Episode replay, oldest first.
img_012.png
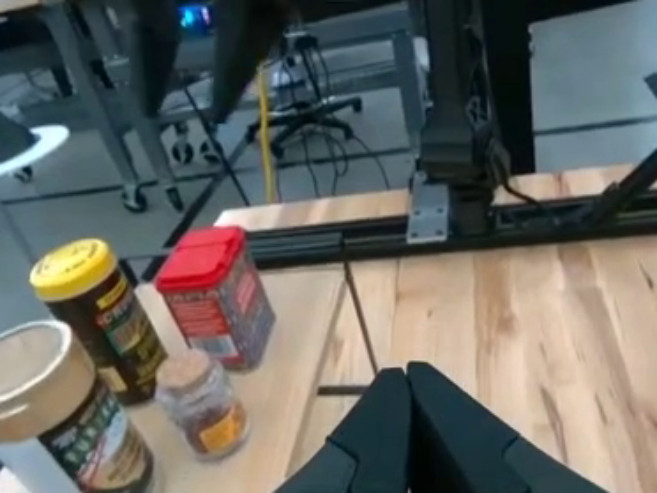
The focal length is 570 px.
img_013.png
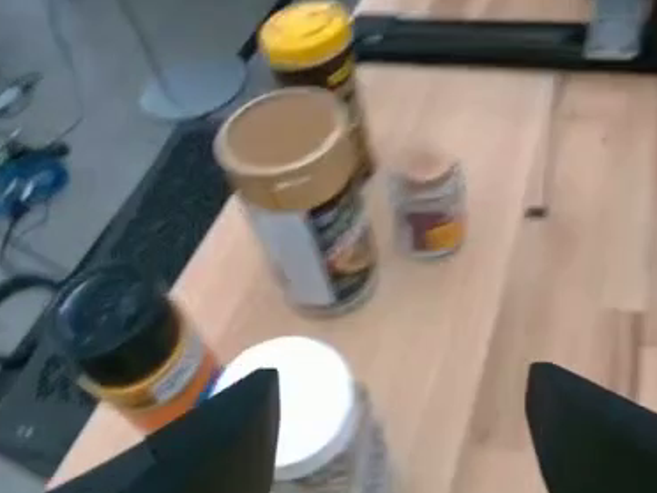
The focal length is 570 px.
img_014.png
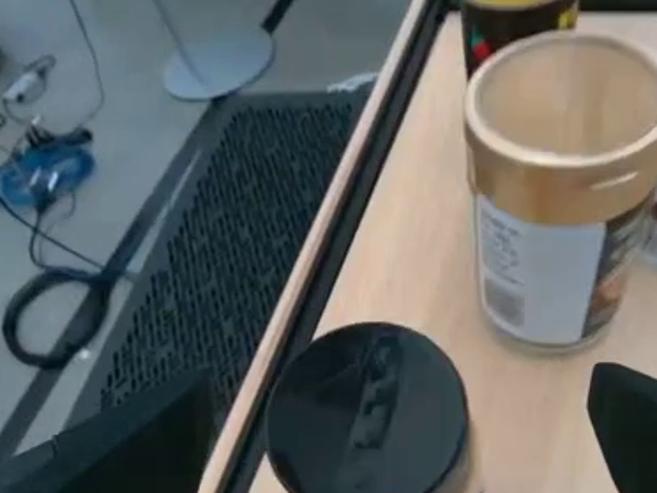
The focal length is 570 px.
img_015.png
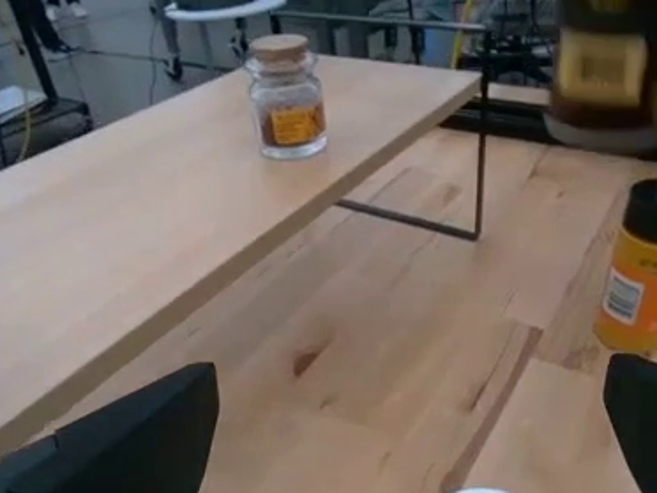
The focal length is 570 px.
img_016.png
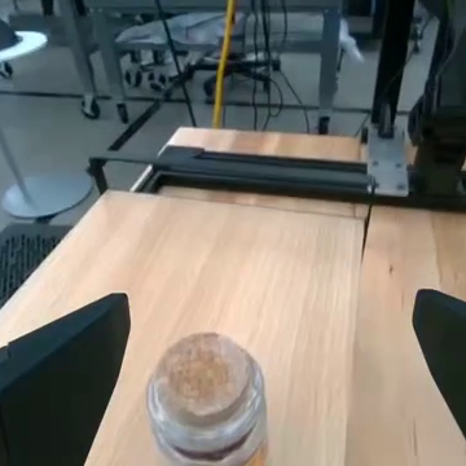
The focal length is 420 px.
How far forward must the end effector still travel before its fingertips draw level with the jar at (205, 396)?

About 0.005 metres.

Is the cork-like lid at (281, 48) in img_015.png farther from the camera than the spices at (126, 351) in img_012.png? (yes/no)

No.

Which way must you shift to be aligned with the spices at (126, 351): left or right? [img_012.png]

Left.

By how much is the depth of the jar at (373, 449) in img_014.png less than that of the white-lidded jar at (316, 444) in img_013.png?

0.054 metres.

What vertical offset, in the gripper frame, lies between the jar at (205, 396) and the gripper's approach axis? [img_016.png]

Down by 0.033 metres.

